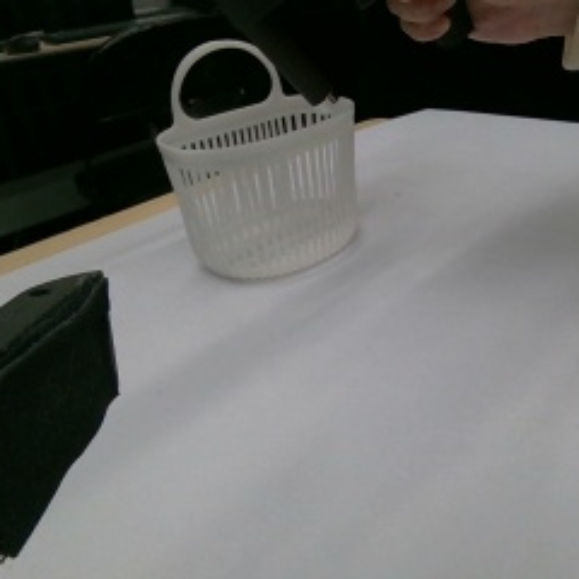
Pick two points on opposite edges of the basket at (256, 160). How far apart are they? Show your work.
Real size ≈ 12.1 cm
Edges: (165, 162), (353, 156)
Apparent size = sqrt((353 - 165)^2 + (162 - 156)^2) = 188 px
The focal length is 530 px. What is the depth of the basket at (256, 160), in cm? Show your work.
Distance = focal length * real size / apparent size = 530 * 12.1 / 188 = 34.1 cm
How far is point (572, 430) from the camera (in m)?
0.224
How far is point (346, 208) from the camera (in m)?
0.367
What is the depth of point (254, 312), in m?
0.327
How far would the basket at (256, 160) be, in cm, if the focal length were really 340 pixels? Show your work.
Distance = focal length * real size / apparent size = 340 * 12.1 / 188 = 21.9 cm
